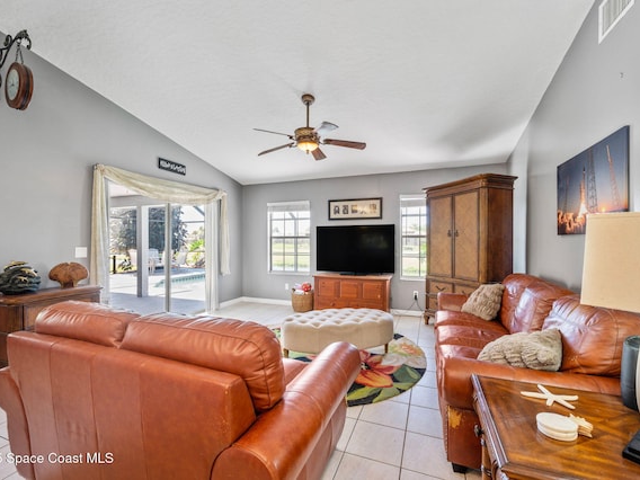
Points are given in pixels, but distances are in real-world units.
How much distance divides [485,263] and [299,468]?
3.58 metres

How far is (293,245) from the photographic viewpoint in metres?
6.18

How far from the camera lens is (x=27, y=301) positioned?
8.88 ft

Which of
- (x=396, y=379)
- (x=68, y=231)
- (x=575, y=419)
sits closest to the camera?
(x=575, y=419)

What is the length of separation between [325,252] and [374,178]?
5.49 feet

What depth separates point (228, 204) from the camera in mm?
6044

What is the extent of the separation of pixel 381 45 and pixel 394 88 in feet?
2.02

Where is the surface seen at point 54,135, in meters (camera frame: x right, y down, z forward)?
(-2.99, -1.17, 3.35)

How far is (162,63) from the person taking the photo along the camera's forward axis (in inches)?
122

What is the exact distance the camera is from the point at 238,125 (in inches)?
163

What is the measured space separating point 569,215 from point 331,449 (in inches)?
100.0

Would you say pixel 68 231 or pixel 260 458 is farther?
pixel 68 231

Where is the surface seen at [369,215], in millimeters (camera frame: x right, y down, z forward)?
(918, -448, 5527)

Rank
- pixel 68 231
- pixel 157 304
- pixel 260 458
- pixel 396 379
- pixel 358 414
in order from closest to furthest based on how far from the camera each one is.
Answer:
pixel 260 458, pixel 358 414, pixel 396 379, pixel 68 231, pixel 157 304

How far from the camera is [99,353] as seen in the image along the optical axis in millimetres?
1169

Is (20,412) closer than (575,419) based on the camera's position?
No

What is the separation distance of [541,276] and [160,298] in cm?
547

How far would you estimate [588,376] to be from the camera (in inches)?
54.4

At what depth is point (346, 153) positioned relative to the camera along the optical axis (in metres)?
4.80

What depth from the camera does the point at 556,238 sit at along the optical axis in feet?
9.13

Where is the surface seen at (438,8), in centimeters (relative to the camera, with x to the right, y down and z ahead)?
(87, -169, 216)

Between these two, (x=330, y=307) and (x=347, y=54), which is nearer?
(x=347, y=54)

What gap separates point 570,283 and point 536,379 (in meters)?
1.52
